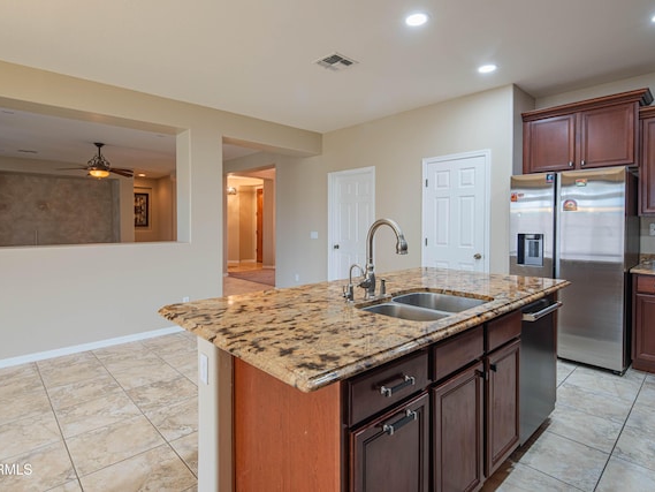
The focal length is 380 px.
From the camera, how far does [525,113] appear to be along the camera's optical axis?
12.8 feet

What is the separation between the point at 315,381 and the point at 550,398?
2139mm

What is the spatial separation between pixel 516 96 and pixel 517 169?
2.45 ft

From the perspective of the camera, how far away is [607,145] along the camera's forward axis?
3456 mm

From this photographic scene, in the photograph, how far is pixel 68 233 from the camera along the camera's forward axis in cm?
821

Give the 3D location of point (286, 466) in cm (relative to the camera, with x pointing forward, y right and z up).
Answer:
(123, -14, -72)

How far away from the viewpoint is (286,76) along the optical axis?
3594 millimetres

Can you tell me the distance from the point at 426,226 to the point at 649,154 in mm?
2091

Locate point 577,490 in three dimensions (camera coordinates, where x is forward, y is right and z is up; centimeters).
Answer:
(187, 121, -119)

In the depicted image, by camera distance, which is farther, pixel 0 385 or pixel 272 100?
pixel 272 100

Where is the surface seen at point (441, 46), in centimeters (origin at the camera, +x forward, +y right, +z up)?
(302, 90, 158)

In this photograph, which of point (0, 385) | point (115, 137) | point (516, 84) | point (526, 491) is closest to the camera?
point (526, 491)

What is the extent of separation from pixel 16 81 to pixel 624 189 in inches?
205

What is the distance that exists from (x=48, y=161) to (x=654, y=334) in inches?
382

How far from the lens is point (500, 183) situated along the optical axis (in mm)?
3944

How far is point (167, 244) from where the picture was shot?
14.0ft

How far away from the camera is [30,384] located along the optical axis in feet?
9.76

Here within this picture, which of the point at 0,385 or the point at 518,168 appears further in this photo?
the point at 518,168

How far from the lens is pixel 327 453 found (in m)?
1.09

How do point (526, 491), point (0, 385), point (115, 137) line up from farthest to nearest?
point (115, 137) > point (0, 385) > point (526, 491)

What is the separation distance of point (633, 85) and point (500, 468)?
3774 mm

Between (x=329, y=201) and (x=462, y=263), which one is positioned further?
(x=329, y=201)

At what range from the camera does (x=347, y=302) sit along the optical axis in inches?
70.8
